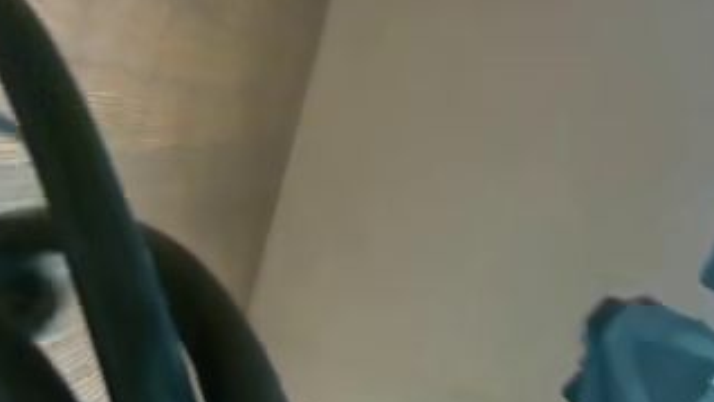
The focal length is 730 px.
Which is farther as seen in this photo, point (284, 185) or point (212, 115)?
point (284, 185)

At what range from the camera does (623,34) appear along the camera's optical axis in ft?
2.95

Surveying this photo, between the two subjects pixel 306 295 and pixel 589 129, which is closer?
pixel 589 129

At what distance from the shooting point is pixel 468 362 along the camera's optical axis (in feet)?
3.13

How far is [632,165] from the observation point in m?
0.91

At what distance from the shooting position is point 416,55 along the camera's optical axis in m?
0.93

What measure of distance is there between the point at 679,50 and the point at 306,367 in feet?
1.94

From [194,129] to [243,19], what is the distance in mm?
111

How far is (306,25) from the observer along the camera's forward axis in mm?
845

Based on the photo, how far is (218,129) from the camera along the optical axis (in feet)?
2.10

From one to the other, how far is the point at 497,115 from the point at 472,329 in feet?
0.88

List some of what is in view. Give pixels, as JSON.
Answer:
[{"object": "cables", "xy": [113, 349]}]

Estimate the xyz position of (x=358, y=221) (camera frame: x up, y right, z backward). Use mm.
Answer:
(-28, -1, -954)

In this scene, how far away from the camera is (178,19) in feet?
1.63

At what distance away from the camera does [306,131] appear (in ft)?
3.13

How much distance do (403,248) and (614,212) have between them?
25.3 centimetres

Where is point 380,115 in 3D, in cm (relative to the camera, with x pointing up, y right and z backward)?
(10.4, 2.6, -94.0)

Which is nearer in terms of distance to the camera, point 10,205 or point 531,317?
point 10,205
